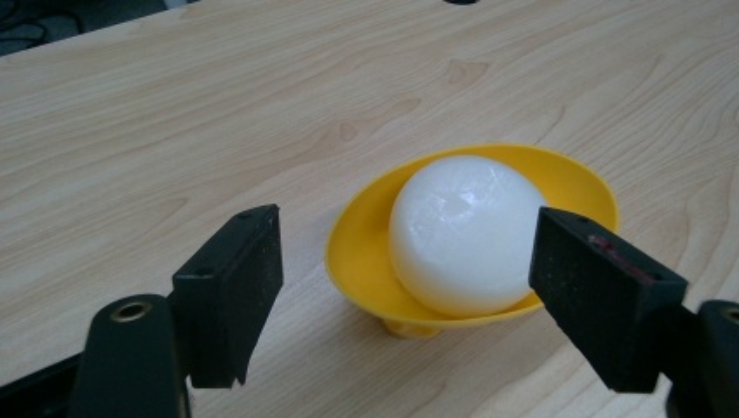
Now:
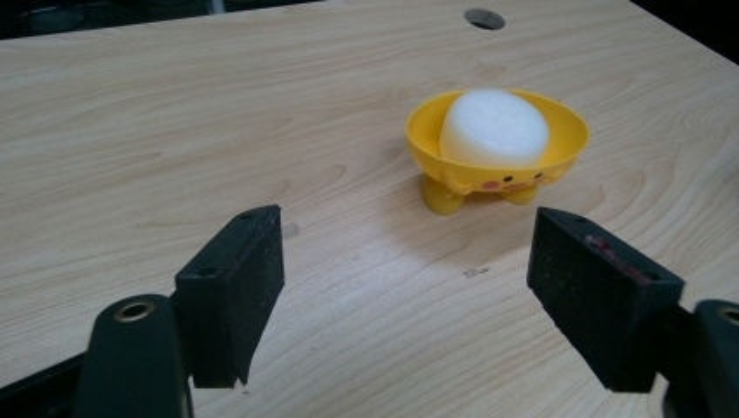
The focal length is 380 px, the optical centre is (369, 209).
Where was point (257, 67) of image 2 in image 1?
[139, 114]
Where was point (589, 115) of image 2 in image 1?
[607, 126]
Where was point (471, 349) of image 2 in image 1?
out of view
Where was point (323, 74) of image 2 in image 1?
[234, 112]
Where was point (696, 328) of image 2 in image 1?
on the gripper
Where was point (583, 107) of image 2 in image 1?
[597, 113]
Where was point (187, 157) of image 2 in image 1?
[28, 293]
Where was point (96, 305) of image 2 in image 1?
out of view
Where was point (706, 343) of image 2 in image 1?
on the gripper
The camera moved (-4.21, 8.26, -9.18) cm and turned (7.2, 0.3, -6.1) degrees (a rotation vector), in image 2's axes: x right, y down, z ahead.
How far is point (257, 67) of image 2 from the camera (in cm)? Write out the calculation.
Same point in image 1: (139, 114)
Lens distortion: small
Without the rotation = (139, 114) rotated by (-7.2, -0.3, 6.1) degrees = (151, 140)
Parallax in x = 151 - 257 = -106 px
Pixels from centre = 151 - 369 = -218 px
Depth = (focal length × move right - pixels from centre × move ahead) / parallax = (380 × (-4.21) - (-218) × (-9.18)) / (-106) = (-1599.8 - 2001.24) / (-106) = -3601.04 / (-106) = 34.0 cm
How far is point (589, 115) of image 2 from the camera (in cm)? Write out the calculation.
Same point in image 1: (607, 126)
Lens distortion: small
Without the rotation = (607, 126) rotated by (-7.2, -0.3, 6.1) degrees = (606, 200)
Parallax in y = 200 - 115 = 85 px
Pixels from centre = 200 - 209 = -9 px
Depth = (focal length × move down - pixels from centre × move ahead) / parallax = (380 × 8.26 - (-9) × (-9.18)) / 85 = (3138.8 - 82.62) / 85 = 3056.18 / 85 = 36.0 cm
